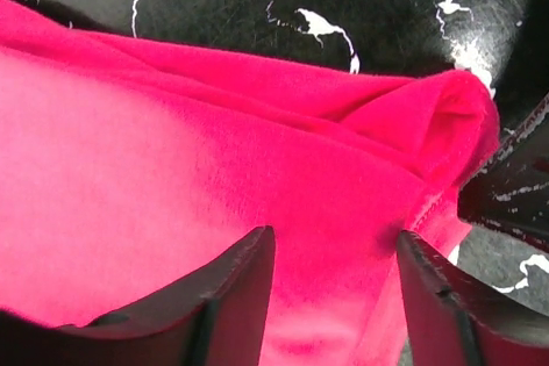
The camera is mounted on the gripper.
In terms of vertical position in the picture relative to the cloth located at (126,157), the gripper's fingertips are further down.
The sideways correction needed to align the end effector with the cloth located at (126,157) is 7.0 cm to the left.
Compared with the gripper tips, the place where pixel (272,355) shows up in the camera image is lower.
